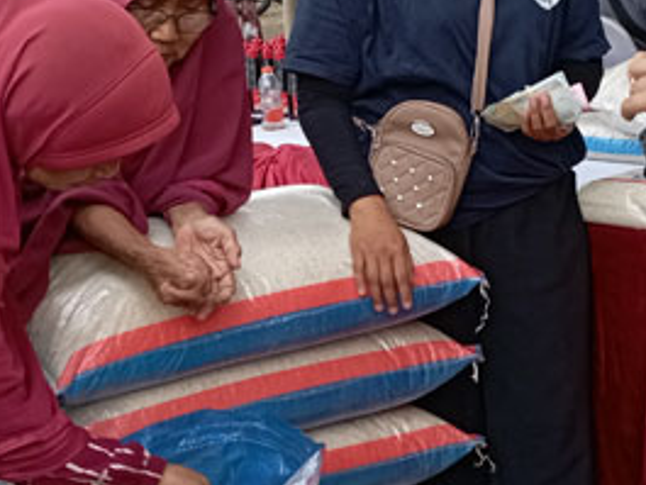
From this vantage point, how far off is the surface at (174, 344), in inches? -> 80.4 inches.
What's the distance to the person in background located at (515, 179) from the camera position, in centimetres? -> 222.4 centimetres.
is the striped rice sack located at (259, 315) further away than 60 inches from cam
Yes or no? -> Yes.
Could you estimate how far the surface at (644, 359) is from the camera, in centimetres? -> 231.6 centimetres.
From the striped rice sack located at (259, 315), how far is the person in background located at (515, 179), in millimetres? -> 438 millimetres.
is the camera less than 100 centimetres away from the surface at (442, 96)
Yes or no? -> No.
